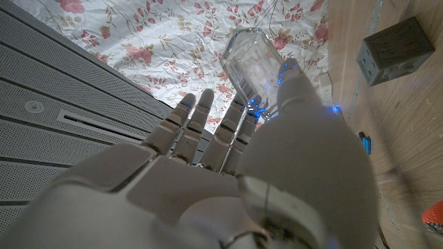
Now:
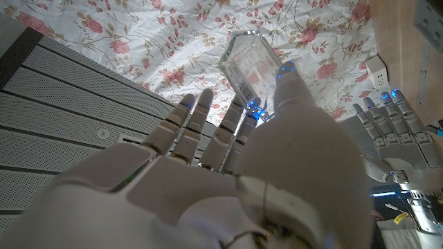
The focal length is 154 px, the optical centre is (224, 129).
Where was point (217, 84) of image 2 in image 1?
[188, 71]
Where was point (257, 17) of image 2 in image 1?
[237, 14]
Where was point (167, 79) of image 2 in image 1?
[131, 55]
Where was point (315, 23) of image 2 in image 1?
[286, 34]
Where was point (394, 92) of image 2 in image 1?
[336, 107]
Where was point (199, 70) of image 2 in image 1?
[170, 54]
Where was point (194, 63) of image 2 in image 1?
[165, 44]
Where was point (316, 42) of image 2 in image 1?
[284, 51]
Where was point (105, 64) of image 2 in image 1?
[45, 20]
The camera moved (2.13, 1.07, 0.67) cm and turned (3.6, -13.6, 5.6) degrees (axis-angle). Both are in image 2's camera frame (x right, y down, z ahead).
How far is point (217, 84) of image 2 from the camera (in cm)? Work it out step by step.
Same point in image 1: (188, 71)
Lens distortion: small, but non-square pixels can throw off triangulation
Estimated depth: about 71.9 cm
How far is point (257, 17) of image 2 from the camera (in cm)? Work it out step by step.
Same point in image 1: (237, 14)
Lens distortion: small, but non-square pixels can throw off triangulation
Estimated depth: about 50.8 cm
